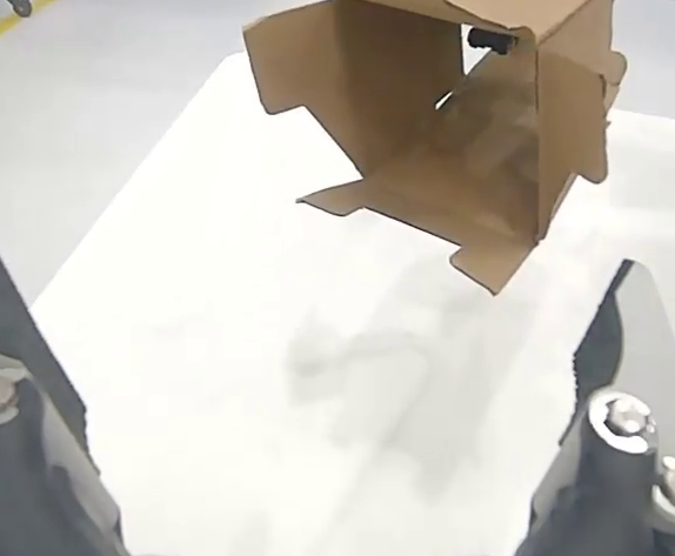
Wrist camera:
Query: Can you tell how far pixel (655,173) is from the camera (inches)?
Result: Maybe 22.7 in.
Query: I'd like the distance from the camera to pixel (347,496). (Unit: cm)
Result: Depth: 33.1 cm.
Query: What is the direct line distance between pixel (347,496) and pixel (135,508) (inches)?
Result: 4.7 in
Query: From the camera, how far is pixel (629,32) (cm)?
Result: Looks like 226.7 cm.
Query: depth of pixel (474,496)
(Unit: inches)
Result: Close to 13.3 in.
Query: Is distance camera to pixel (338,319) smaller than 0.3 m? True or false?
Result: False.
